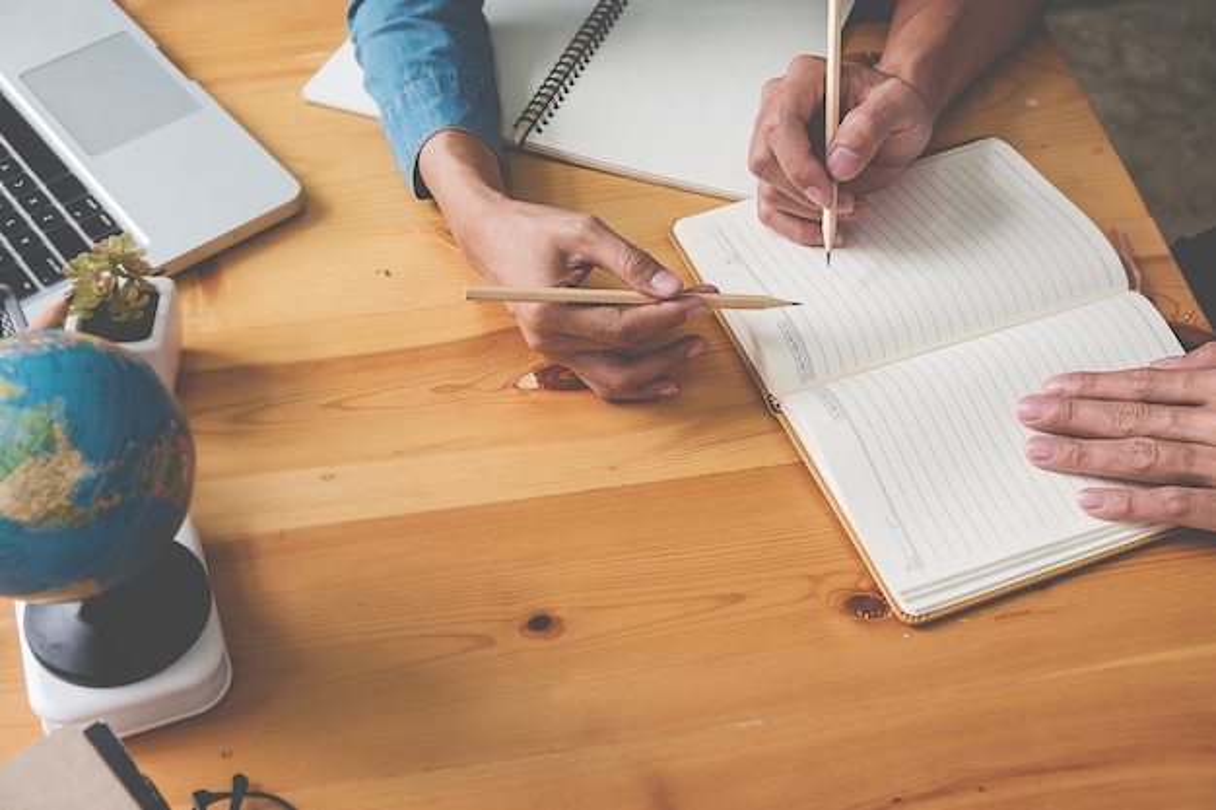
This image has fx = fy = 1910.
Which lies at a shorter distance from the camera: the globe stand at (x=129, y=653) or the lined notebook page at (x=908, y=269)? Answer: the globe stand
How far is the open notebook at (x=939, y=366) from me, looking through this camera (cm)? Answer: 102.8 cm
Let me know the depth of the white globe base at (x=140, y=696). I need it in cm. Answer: 90.2 cm
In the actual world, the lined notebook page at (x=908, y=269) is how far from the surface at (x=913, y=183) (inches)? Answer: 3.0 in
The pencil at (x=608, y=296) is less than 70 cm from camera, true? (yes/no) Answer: no
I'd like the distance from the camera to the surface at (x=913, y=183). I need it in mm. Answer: 1118 mm
